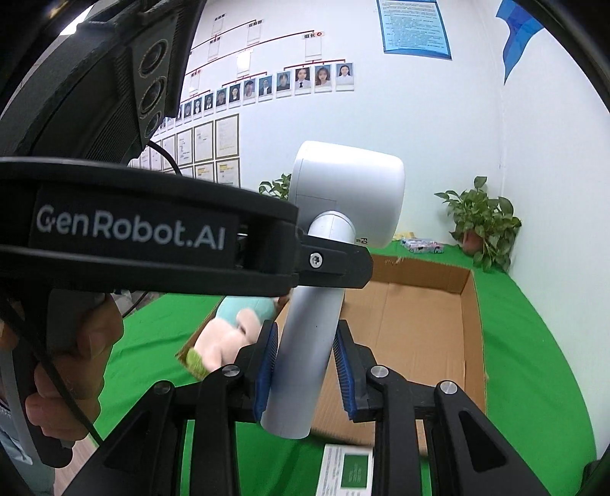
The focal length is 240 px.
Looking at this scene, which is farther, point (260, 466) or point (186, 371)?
point (186, 371)

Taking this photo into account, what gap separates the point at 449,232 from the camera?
1.19 metres

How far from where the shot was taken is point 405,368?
0.44m

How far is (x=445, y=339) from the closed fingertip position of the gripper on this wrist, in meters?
0.52

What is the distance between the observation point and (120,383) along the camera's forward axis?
38.0 cm

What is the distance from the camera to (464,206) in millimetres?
1022

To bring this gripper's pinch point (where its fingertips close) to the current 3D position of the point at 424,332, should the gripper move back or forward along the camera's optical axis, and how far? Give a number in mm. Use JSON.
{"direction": "forward", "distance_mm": 382}

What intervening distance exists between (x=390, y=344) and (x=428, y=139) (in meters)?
1.13

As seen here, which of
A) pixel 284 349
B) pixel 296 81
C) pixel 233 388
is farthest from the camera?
pixel 296 81

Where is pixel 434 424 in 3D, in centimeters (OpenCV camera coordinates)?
(4.7, 5.7, 6.2)

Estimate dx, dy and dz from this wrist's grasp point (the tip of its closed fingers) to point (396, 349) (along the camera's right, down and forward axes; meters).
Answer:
(0.206, 0.152, 0.358)

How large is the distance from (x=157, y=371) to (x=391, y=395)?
0.56 meters

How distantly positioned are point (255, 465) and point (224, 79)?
2173mm

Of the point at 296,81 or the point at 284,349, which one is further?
the point at 296,81

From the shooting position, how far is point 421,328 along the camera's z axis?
522mm

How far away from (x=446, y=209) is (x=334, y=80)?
101.3cm

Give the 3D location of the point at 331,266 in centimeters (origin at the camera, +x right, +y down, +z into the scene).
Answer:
(1.0, 0.0, 9.0)

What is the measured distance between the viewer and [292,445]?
1.086 ft

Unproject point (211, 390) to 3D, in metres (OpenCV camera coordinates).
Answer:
(-0.033, 0.044, 0.070)

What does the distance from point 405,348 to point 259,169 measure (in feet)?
4.72

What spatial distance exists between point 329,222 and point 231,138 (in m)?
1.76

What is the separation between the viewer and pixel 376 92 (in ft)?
3.42

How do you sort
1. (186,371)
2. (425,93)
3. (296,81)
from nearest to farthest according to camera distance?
1. (186,371)
2. (425,93)
3. (296,81)

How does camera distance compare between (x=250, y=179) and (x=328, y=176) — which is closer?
(x=328, y=176)

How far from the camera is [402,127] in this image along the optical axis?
3.508 ft

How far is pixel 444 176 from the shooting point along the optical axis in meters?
1.07

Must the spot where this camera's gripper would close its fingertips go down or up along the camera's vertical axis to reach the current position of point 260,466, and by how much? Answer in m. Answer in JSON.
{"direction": "down", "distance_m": 0.305}
